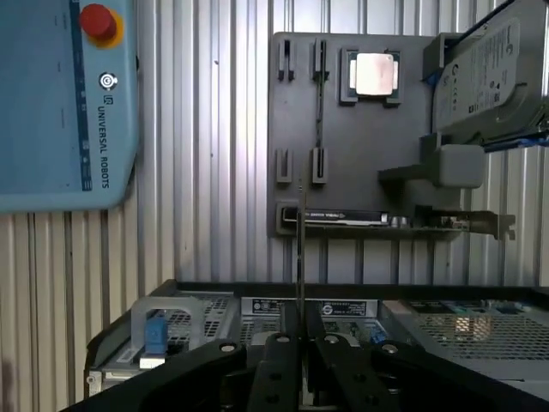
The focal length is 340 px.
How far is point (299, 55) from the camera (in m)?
0.353
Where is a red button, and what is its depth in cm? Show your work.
Pixel: (98, 23)
Edge pixels: (85, 31), (110, 14)
Span in the image = sqrt((110 - 85)^2 + (31 - 14)^2) = 30 px
Physical span: about 2.8 cm
Depth = focal length * physical span / span in the image = 340 * 2.8 / 30 = 31.7 cm
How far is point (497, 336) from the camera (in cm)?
26.6
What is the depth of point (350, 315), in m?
0.355
